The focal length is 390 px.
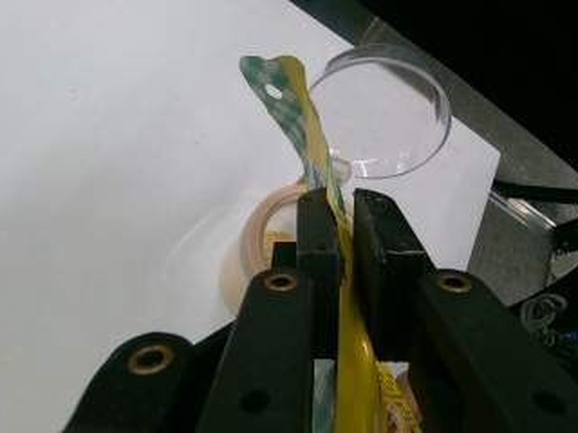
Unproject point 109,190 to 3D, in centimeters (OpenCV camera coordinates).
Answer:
(-13.4, -2.0, 29.9)

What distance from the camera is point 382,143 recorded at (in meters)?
0.224

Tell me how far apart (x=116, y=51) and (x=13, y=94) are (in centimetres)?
8.7

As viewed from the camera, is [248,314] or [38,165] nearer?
[248,314]

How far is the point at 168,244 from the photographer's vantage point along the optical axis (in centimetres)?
29.8

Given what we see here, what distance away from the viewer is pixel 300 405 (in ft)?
0.158

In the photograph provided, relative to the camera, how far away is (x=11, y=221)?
0.888 ft

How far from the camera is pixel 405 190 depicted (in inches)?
15.27

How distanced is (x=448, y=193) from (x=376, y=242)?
1.161 feet

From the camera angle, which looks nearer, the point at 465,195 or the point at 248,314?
the point at 248,314

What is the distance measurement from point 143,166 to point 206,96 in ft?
0.293

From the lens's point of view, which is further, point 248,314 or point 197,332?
point 197,332

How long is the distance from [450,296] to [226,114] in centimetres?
31.6

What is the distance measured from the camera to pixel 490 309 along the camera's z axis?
64mm

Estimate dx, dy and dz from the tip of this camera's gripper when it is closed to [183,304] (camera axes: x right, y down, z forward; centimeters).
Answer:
(-9.0, 6.2, 17.6)

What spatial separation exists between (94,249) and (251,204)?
122 mm

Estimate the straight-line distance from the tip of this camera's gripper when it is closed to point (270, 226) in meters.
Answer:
0.127

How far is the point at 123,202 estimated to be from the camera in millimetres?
299

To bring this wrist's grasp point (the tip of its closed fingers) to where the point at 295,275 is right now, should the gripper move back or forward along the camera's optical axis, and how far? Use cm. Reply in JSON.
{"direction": "back", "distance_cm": 3.5}

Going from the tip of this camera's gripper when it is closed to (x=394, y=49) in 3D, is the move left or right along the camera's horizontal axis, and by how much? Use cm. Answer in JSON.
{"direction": "right", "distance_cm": 3.6}

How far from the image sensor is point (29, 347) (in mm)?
249

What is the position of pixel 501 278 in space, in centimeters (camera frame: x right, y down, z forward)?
(69.5, 20.4, 125.2)

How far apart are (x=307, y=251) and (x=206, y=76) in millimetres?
320

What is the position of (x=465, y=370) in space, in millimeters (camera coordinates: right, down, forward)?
(25, 22, 54)

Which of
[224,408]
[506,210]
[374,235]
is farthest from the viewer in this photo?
[506,210]

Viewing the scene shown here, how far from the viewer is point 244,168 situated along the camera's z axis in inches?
13.43

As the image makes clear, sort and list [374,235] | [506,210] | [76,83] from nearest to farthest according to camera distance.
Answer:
1. [374,235]
2. [76,83]
3. [506,210]
